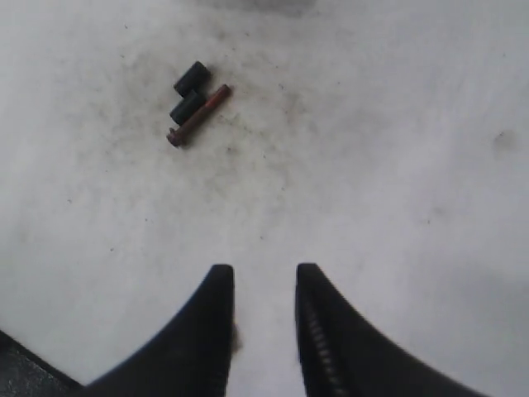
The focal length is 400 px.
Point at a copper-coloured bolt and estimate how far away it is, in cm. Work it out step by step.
Location: (178, 136)
Opposite edges: (170, 142), (231, 93)
Size in pixels = √((231 − 170)² + (142 − 93)²) = 78 px
Actual size ≈ 7.3 cm
Depth = focal length × actual size / size in pixels = 400 × 7.3 / 78 = 37.4 cm
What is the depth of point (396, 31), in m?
0.326
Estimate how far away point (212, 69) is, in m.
0.390
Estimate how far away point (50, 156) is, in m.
0.454
